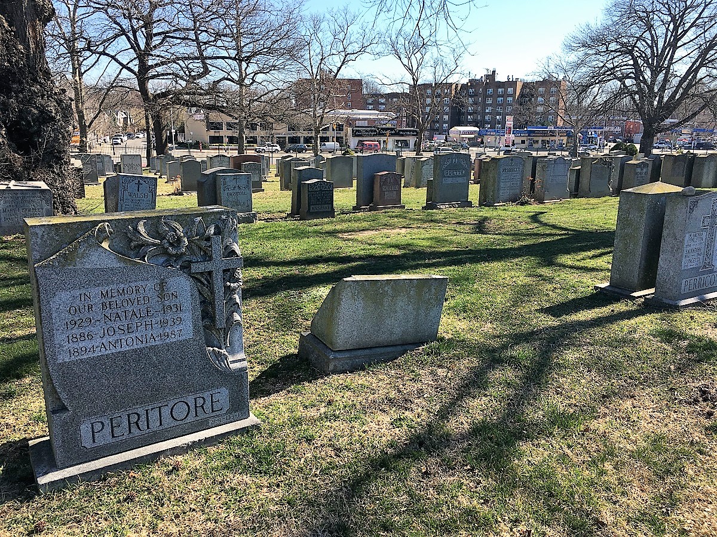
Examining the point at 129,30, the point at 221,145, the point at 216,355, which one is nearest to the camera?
the point at 216,355

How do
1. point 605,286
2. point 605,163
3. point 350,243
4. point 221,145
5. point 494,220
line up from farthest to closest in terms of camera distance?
point 221,145 → point 605,163 → point 494,220 → point 350,243 → point 605,286

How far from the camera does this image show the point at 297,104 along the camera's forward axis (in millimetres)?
32812

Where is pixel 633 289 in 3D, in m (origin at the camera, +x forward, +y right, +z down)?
(6.86, 3.56, 0.27)

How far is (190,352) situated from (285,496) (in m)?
1.15

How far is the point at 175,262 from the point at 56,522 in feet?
5.33

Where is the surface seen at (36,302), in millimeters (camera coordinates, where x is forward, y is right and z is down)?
(3070, -1870, 196)

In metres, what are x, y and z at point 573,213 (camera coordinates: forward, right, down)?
(14.62, 5.96, -1.53)

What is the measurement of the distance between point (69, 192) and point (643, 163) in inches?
713

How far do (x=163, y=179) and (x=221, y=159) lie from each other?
4.35m

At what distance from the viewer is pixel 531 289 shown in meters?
7.37

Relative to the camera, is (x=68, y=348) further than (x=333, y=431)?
No

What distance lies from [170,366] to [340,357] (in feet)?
5.68

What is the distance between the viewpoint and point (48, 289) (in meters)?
3.04

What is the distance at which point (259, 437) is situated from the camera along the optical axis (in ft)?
12.5

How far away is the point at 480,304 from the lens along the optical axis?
6.73 m

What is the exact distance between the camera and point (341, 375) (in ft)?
15.9

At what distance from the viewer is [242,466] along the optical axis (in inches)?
136

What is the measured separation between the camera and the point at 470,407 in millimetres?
4219

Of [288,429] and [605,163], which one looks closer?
[288,429]

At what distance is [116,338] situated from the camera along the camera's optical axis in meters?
3.33

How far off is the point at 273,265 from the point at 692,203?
229 inches

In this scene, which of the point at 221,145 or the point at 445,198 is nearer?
the point at 445,198
